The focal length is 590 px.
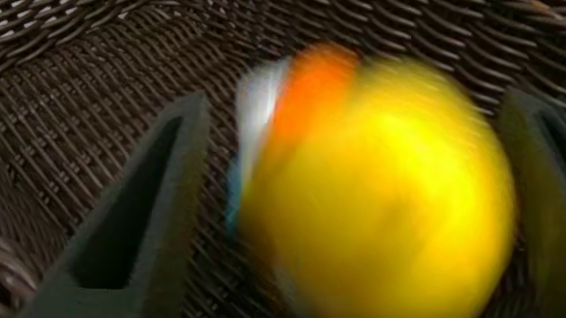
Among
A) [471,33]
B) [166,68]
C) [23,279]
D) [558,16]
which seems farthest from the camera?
[166,68]

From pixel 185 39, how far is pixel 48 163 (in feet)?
0.329

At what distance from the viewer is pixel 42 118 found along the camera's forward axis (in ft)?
0.874

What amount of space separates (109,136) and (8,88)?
0.183 feet

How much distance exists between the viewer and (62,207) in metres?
0.240

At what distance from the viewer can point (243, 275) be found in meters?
0.231

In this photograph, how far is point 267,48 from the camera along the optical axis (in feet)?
0.955

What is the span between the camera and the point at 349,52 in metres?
0.258

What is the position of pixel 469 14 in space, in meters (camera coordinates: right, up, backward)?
(0.070, 0.054, -0.214)

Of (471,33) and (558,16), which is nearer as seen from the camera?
(558,16)

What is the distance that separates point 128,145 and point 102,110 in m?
0.025

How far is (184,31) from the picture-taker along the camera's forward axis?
314 millimetres

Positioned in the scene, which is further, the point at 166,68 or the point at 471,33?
the point at 166,68

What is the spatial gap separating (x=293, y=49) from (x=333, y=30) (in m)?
0.028

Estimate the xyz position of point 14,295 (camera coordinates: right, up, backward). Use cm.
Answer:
(-5.3, -2.7, -11.9)

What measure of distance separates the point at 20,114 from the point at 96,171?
48 mm

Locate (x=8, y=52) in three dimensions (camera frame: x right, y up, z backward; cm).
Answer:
(-12.9, 5.1, -27.6)

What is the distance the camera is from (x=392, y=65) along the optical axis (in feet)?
0.808

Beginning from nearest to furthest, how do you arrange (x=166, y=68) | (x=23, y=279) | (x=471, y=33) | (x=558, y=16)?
1. (x=23, y=279)
2. (x=558, y=16)
3. (x=471, y=33)
4. (x=166, y=68)

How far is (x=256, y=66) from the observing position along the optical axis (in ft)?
0.986

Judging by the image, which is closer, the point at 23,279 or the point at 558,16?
the point at 23,279

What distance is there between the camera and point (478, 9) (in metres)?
0.211
